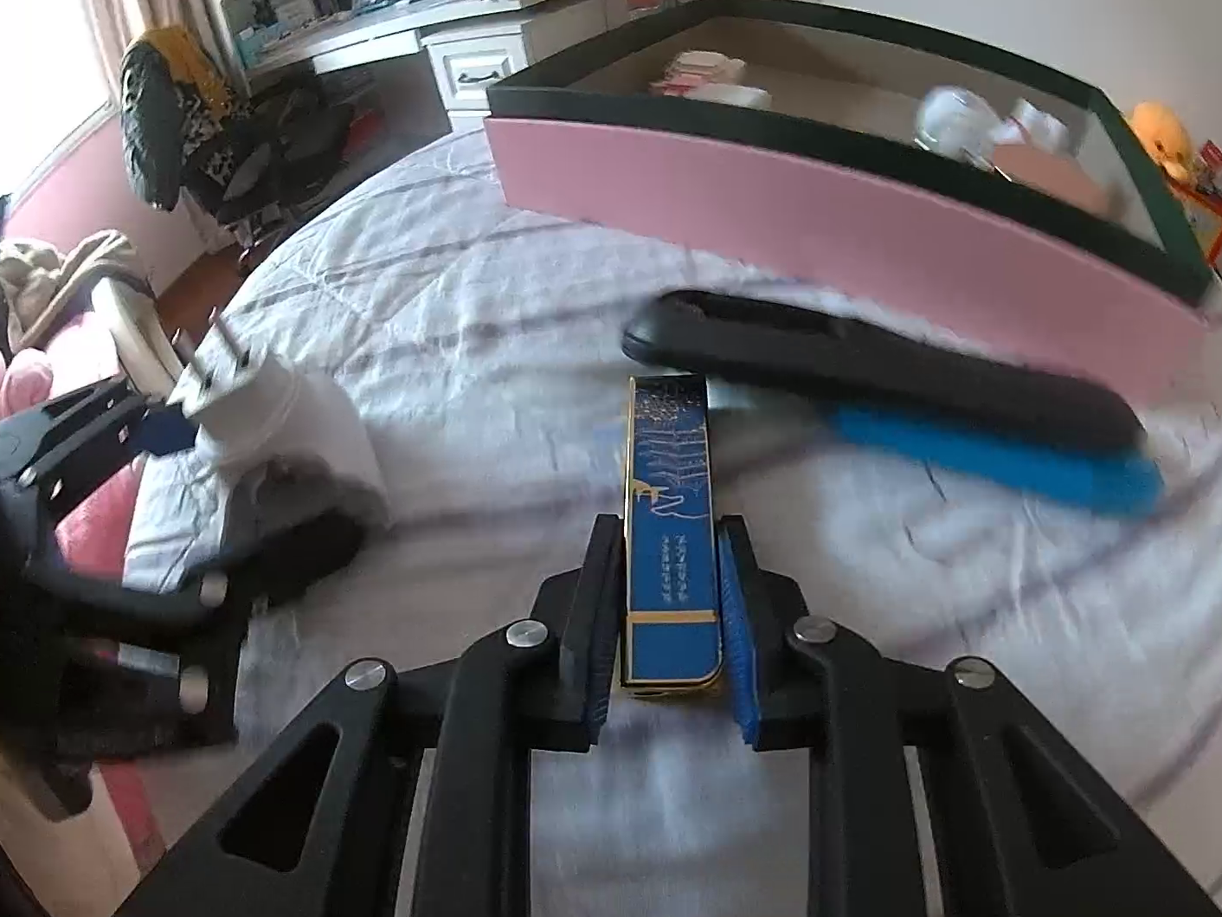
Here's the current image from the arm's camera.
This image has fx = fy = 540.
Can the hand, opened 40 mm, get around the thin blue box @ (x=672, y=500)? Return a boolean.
True
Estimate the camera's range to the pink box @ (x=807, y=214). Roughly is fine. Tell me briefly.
Looks like 159 mm.
